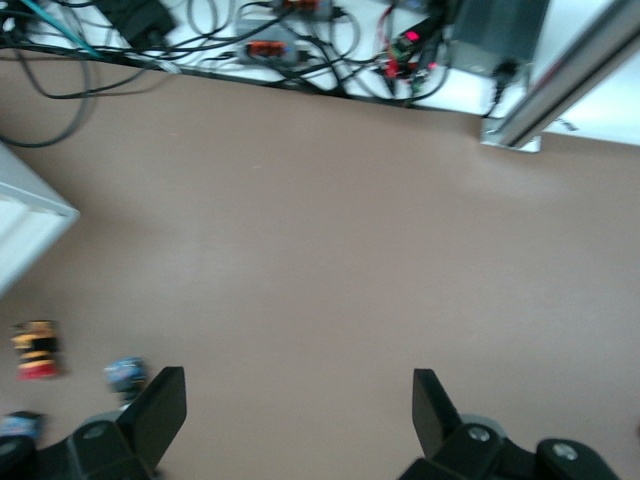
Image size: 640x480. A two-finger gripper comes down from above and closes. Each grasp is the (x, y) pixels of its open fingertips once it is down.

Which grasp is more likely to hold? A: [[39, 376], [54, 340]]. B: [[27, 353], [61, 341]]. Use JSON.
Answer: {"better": "B", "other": "slips"}

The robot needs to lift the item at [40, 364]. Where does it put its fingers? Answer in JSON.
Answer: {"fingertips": [[41, 316], [47, 380]]}

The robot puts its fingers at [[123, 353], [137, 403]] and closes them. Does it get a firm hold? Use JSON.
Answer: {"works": true}

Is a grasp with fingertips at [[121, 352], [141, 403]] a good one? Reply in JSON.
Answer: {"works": true}

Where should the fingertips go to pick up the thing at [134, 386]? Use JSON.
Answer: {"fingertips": [[100, 372], [158, 382]]}

